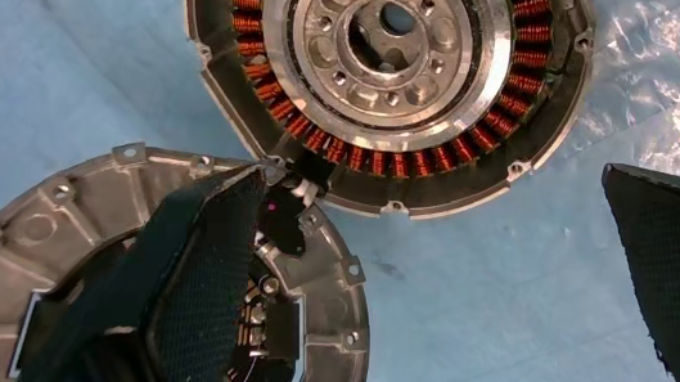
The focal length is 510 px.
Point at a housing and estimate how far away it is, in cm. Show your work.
Pixel: (388, 22)
Edges: (186, 23), (592, 26)
Span in pixels = sqrt((592 - 186)^2 + (26 - 23)^2) = 406 px
Physical span ≈ 9.4 cm
Depth = focal length * physical span / span in pixels = 510 * 9.4 / 406 = 11.8 cm
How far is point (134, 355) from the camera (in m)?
0.057
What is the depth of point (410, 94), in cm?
12.6
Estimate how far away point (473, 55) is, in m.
0.118
